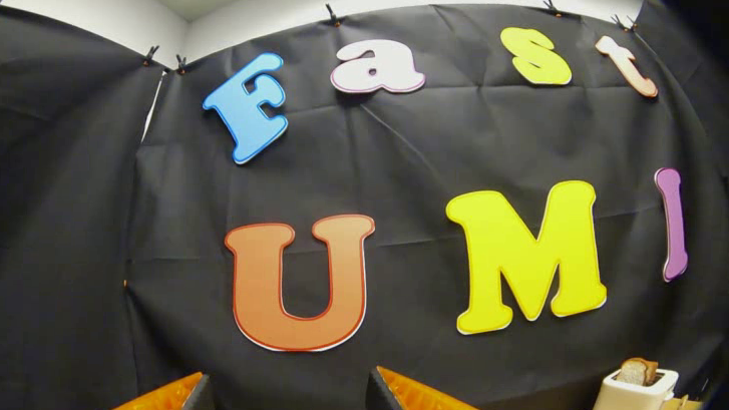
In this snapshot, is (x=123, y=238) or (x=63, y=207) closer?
(x=63, y=207)

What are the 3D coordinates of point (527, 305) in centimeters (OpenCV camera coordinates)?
(32.5, 19.9, 52.5)

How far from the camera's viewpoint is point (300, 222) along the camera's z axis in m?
0.643

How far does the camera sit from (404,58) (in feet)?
2.379

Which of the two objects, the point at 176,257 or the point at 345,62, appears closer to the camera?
the point at 176,257

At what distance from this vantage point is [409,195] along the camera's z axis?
2.065 feet

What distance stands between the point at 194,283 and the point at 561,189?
80.2cm

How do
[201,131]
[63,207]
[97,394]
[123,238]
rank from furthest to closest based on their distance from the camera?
[201,131] → [123,238] → [63,207] → [97,394]

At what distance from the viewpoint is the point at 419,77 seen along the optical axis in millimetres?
702

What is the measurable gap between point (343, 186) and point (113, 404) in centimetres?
76.3

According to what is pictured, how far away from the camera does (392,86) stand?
710mm

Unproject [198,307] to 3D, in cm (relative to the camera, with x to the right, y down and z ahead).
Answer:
(-33.6, 23.6, 55.2)

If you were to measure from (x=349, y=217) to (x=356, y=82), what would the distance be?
38.2 centimetres

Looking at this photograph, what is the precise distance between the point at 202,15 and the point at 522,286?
1833 mm

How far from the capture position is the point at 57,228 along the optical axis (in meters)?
0.436

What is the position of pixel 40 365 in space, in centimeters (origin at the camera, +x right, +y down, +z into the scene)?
(-60.2, 33.7, 28.1)

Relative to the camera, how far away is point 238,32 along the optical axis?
1004mm

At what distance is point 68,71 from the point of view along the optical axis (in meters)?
0.483

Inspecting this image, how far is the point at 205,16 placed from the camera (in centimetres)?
118.9

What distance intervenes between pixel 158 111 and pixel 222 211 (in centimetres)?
46.9

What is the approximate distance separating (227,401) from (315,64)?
37.55 inches

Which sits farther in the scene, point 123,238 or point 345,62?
point 345,62

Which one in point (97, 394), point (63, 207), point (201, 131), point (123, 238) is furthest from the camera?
point (201, 131)
